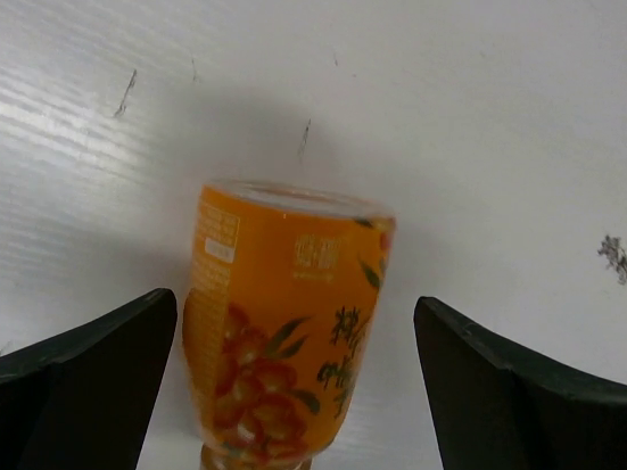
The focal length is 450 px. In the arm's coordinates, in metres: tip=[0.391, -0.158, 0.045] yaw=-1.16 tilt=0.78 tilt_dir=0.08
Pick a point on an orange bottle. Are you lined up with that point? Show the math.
Orange bottle: pixel (289, 261)
Where the gripper would land if lowered vertically: (292, 304)
Gap right in the picture ≈ -0.008 m
Gap up in the picture ≈ 0.020 m
Picture right, in the arm's axes = (cos(yaw), sin(yaw)) = (cos(-1.16), sin(-1.16)) = (0.399, -0.917)
Picture up, in the arm's axes = (-sin(yaw), cos(yaw)) = (0.917, 0.399)
Move = gap right × picture right + gap up × picture up = -0.008 × (0.399, -0.917) + 0.020 × (0.917, 0.399) = (0.015, 0.015) m
Goal = tip + move = (0.391, -0.158) + (0.015, 0.015) = (0.406, -0.143) m
Length of the move = √(0.015² + 0.015²) = 0.021 m
Lined up (within 0.02 m)? 0.021 ≥ 0.02, so no
